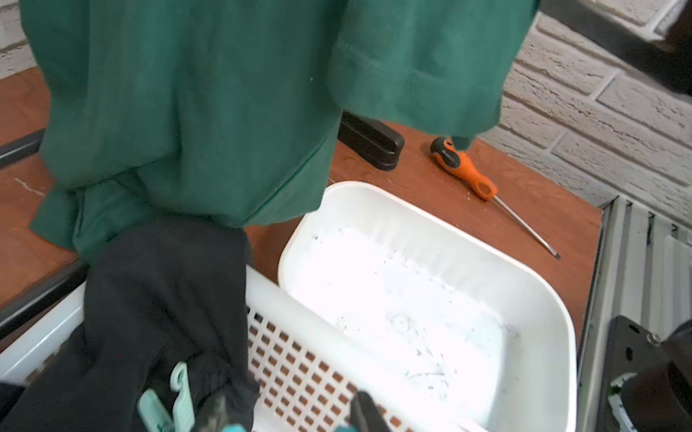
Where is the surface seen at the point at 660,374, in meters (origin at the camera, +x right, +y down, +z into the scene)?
(0.256, 0.120, 0.375)

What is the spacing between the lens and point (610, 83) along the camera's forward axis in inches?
21.92

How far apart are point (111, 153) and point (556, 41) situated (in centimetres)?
57.2

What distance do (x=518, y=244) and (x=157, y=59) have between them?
0.46 m

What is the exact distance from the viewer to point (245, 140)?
21.6cm

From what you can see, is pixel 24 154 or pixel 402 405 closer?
pixel 402 405

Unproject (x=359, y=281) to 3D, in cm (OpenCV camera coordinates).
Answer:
(1.1, 6.3, 41.8)

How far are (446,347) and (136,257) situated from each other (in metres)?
0.30

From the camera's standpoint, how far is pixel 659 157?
582mm

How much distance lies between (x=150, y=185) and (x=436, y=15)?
213mm

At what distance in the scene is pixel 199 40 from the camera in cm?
18.9

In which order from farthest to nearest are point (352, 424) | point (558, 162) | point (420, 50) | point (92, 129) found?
point (558, 162) → point (92, 129) → point (420, 50) → point (352, 424)

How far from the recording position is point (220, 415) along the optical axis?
0.09 m

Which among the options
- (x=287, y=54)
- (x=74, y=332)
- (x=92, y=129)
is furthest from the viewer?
(x=92, y=129)

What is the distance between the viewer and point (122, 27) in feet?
0.64

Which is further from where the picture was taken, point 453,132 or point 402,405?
point 402,405

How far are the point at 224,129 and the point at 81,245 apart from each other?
19.1 centimetres

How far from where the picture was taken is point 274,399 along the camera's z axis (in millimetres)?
295

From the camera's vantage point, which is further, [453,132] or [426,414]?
[426,414]

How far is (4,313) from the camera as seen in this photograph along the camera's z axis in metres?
0.27

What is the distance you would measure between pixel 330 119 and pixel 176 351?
0.570 ft

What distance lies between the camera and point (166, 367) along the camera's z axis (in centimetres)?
23.7

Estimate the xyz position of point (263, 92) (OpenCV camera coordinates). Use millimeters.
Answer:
(-44, -61, 197)
